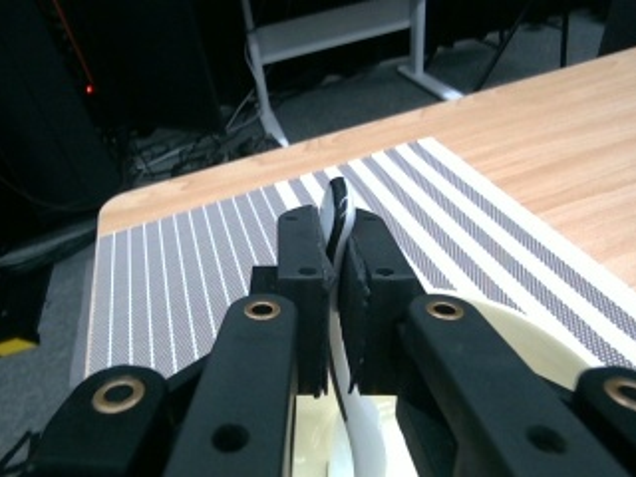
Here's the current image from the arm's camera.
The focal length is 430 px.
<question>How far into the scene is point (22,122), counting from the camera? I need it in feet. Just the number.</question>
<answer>4.0</answer>
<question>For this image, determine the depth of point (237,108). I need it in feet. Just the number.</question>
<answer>6.8</answer>
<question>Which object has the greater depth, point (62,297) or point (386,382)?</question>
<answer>point (62,297)</answer>
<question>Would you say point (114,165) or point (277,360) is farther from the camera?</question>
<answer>point (114,165)</answer>
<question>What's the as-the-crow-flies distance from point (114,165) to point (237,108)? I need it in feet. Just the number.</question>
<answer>2.6</answer>
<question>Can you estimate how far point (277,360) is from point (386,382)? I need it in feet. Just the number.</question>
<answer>0.1</answer>
